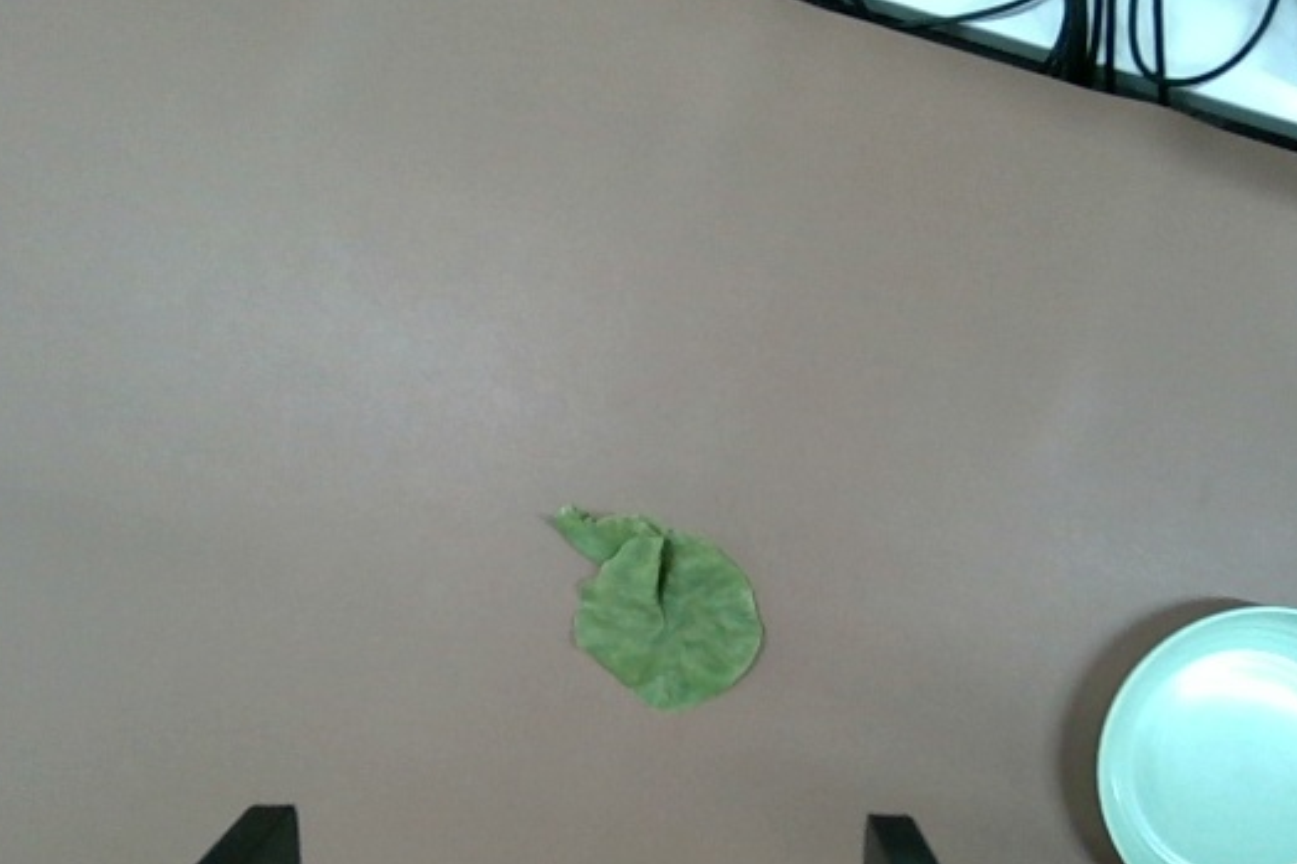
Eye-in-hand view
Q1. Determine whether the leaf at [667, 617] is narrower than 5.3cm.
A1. no

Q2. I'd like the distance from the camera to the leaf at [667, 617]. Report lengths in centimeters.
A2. 59.5cm

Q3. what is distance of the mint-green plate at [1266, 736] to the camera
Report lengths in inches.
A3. 22.7in

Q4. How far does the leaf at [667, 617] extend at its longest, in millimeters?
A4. 150mm

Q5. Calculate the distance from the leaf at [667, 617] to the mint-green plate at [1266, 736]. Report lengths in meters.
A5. 0.370m

